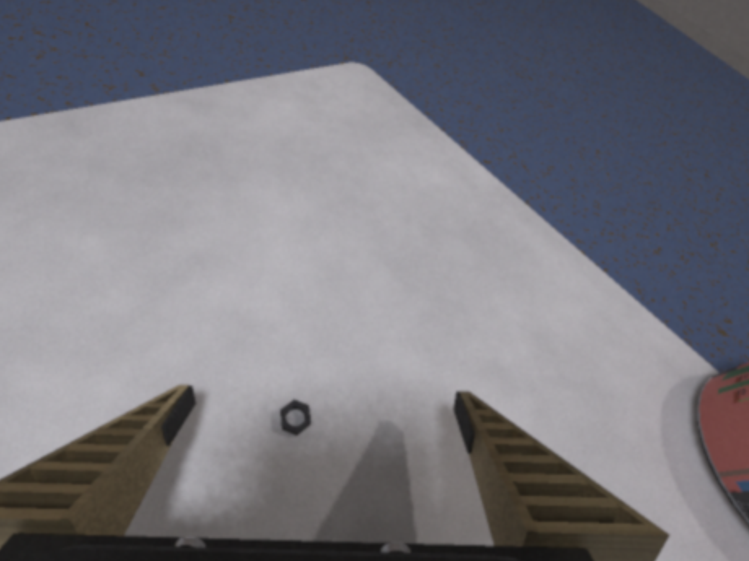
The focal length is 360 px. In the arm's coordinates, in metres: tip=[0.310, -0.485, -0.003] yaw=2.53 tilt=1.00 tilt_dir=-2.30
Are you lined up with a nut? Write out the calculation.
Nut: pixel (295, 407)
Where the gripper would land if it went straight down: (318, 412)
Error right in the picture ≈ -0.008 m
Error up in the picture ≈ 0.001 m
Picture right, in the arm's axes = (cos(yaw), sin(yaw)) = (cos(2.53), sin(2.53)) = (-0.819, 0.574)
Picture up, in the arm's axes = (-sin(yaw), cos(yaw)) = (-0.574, -0.819)
Move = error right * picture right + error up * picture up = -0.008 * (-0.819, 0.574) + 0.001 * (-0.574, -0.819) = (0.006, -0.005) m
New position = tip + move = (0.310, -0.485) + (0.006, -0.005) = (0.316, -0.490) m
Distance to move = sqrt(0.006^2 + (-0.005)^2) = 0.008 m
Lined up (within 0.02 m)? 0.008 < 0.02, so yes
